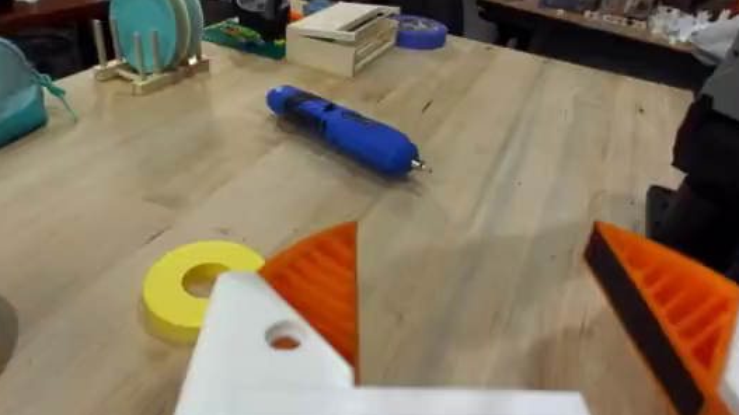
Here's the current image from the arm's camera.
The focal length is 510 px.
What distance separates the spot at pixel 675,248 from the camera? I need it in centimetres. 44.1
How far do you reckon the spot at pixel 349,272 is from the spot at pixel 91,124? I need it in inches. 20.3
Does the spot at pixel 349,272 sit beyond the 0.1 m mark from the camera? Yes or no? yes
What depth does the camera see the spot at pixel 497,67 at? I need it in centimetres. 82.7
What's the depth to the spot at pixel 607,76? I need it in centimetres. 84.1
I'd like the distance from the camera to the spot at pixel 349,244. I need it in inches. 6.9
